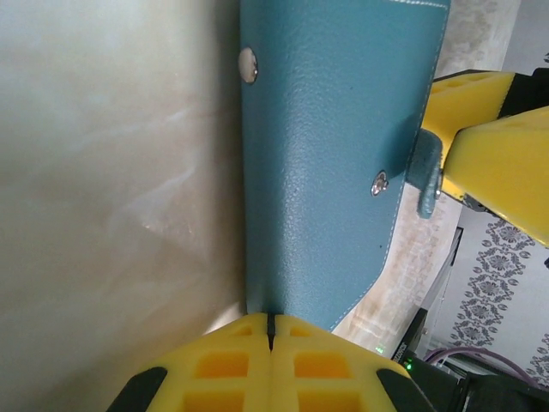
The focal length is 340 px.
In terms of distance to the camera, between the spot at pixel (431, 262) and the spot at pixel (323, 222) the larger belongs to the spot at pixel (431, 262).
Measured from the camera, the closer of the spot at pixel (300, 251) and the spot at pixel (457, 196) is the spot at pixel (300, 251).
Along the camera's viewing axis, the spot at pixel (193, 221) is 79 mm out.
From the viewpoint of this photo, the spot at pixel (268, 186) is 75 mm away.
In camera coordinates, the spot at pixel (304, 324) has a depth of 82 mm.
